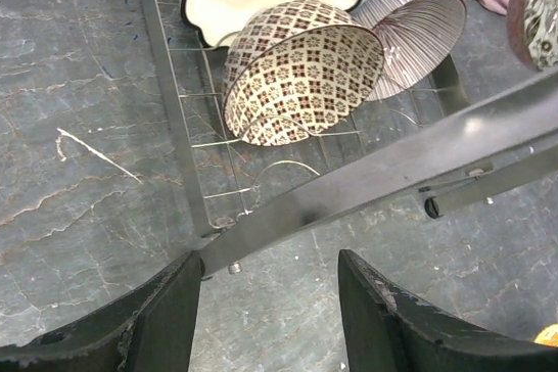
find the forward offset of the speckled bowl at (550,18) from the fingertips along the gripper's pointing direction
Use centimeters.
23.6 cm
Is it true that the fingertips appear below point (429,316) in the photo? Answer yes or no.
no
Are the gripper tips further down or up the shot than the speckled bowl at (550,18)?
down
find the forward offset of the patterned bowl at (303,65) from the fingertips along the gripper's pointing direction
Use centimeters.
19.2 cm
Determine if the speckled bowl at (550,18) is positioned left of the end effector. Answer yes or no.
no
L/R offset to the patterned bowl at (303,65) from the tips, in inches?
1.0 in right
